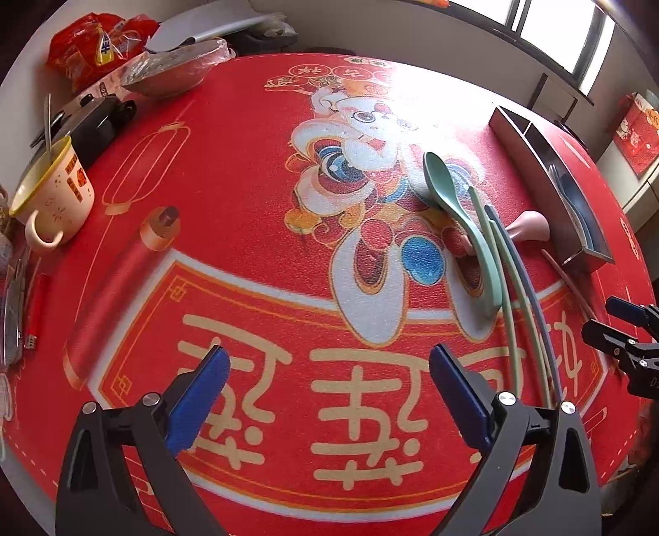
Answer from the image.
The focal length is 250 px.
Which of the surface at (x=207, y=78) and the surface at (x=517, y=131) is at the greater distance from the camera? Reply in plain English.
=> The surface at (x=207, y=78) is the farther one.
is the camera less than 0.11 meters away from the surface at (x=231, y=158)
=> no
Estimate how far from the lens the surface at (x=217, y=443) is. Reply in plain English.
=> It's about 0.111 meters away.
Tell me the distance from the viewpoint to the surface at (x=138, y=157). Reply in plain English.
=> I'd estimate 0.216 meters.
